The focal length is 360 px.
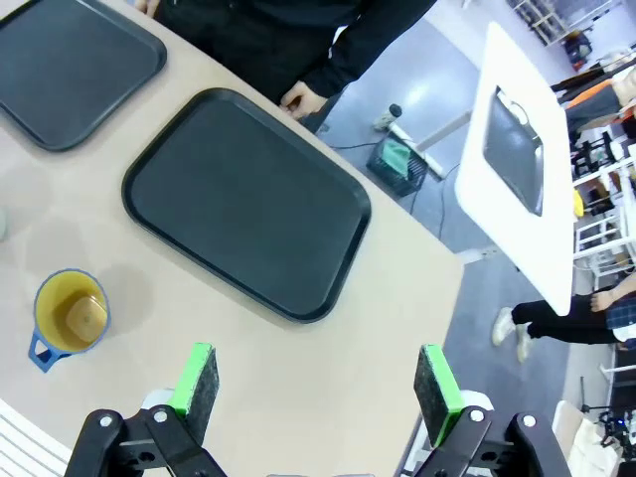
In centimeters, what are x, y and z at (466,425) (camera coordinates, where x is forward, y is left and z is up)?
(8.4, -4.0, -4.9)

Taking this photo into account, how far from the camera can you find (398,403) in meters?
0.549

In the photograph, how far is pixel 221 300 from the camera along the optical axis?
0.456m

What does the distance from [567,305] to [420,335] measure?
2.329ft

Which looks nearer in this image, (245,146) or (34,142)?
(34,142)

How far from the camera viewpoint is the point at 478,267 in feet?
6.957

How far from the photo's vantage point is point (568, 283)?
980 mm

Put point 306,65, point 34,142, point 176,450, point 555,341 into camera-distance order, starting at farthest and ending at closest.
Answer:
point 555,341 → point 306,65 → point 34,142 → point 176,450

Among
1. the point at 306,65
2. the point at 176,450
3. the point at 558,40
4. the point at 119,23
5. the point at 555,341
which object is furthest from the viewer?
the point at 558,40

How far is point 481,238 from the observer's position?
224.6 cm

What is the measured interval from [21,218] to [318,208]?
0.440 metres

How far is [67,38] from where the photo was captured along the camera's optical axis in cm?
41.5

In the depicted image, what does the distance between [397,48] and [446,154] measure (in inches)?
36.11

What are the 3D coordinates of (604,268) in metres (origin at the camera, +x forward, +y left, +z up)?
(3.211, -3.312, -0.253)

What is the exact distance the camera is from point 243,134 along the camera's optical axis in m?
0.532

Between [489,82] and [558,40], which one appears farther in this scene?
[558,40]

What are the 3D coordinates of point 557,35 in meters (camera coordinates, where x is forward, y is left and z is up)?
(4.021, -3.770, 3.339)

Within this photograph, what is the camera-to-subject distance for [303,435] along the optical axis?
0.459m

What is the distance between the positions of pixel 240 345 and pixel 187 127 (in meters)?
0.323

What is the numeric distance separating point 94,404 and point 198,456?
0.389 m

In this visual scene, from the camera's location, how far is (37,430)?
293mm

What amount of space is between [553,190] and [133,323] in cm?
128.4

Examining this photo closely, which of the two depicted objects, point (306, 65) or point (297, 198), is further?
point (306, 65)
